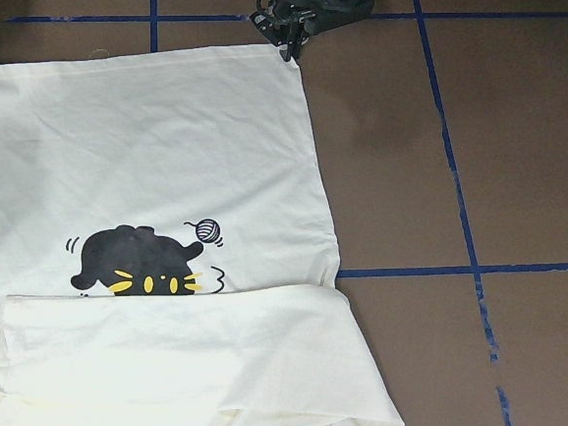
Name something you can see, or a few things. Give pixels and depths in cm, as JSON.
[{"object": "cream long sleeve cat shirt", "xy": [164, 340], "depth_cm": 79.8}]
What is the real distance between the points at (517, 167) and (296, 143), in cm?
30.3
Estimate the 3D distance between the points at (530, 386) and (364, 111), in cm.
40.7
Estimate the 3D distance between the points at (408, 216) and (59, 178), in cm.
45.7
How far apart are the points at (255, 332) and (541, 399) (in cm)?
34.3
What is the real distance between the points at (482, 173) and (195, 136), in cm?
39.4
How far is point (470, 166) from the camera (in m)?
0.921
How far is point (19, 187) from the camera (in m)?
0.877
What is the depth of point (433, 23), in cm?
102.0
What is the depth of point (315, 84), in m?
0.964
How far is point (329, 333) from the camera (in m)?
0.785
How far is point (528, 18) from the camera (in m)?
1.032
